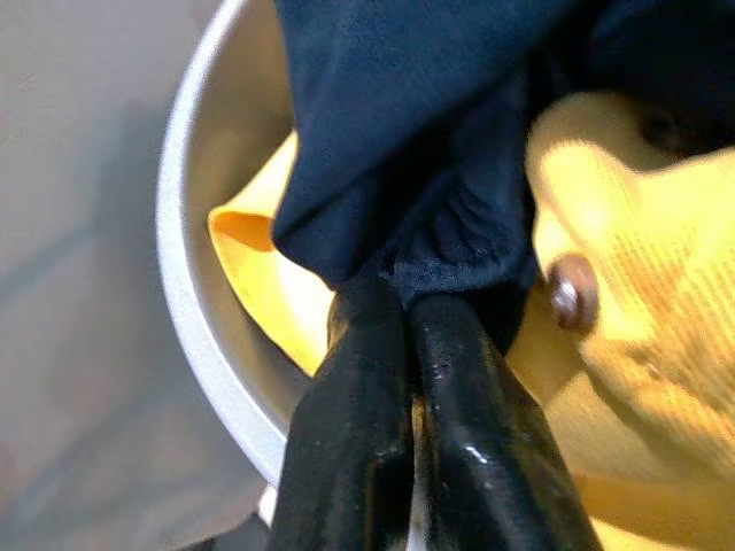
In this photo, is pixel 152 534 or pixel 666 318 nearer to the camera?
pixel 666 318

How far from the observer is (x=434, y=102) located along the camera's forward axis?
0.268 ft

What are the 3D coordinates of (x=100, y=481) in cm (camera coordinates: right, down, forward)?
(-12.4, 9.5, 20.9)

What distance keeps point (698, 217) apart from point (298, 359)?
0.388 ft

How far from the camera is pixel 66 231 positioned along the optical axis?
0.635 ft

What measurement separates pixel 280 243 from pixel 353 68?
0.049 m

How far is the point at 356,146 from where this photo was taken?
94 millimetres

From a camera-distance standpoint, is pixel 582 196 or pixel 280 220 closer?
pixel 582 196

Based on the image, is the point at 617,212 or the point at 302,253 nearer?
the point at 617,212

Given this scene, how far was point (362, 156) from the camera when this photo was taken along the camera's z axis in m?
0.094

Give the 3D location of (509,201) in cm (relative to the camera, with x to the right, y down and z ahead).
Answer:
(2.7, -1.5, 8.9)

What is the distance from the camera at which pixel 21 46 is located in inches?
7.06

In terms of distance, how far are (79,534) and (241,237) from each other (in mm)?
152

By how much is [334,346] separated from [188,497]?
0.240 metres

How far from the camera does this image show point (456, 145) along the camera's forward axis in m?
0.094

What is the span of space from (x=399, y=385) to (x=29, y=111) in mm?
201

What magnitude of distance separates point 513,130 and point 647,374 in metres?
0.049

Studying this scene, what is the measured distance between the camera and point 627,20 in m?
0.074

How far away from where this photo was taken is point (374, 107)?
0.088 m

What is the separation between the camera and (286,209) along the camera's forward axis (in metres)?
0.112

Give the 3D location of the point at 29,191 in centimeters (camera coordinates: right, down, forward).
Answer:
(-13.6, -3.4, 18.1)

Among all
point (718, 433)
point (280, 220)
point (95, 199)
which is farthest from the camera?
point (95, 199)

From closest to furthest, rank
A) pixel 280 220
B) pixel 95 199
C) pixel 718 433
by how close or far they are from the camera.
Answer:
1. pixel 718 433
2. pixel 280 220
3. pixel 95 199
